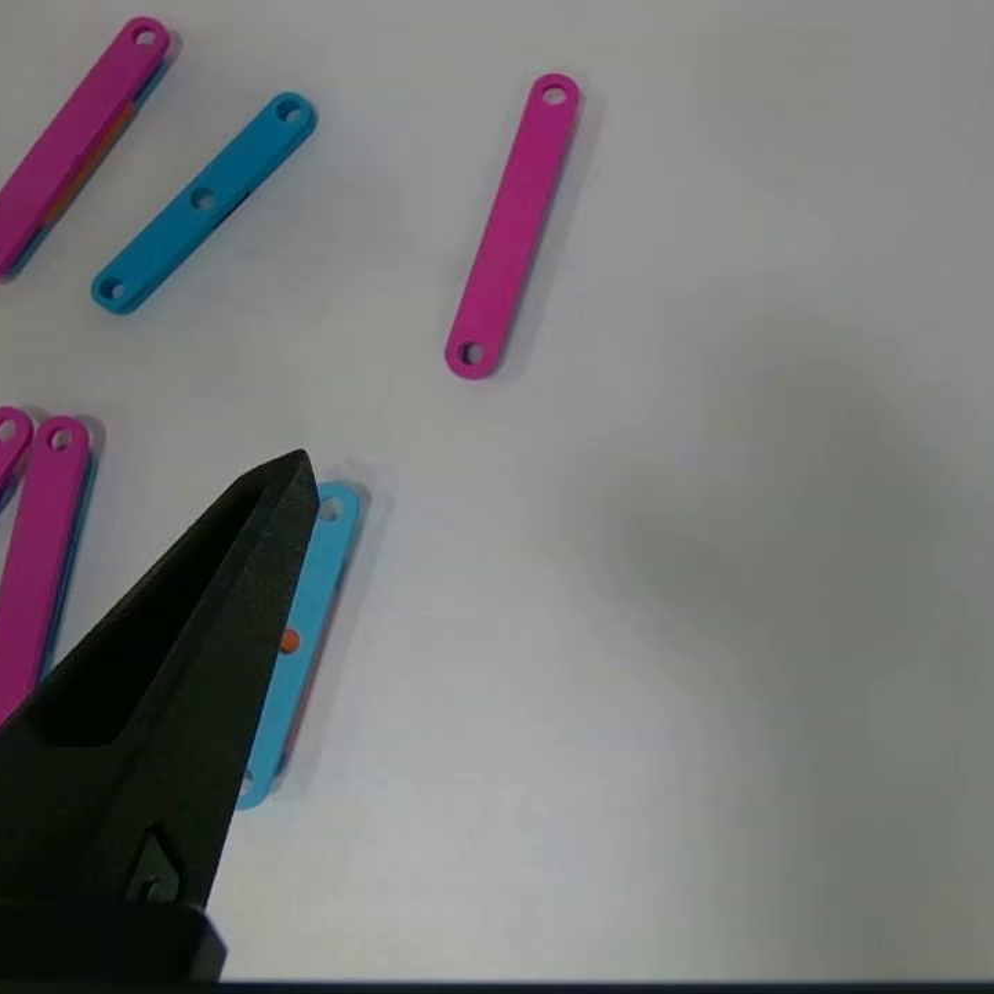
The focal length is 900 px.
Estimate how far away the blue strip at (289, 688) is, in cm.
31.8
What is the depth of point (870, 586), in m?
0.33
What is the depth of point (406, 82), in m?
0.38
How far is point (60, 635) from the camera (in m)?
0.34
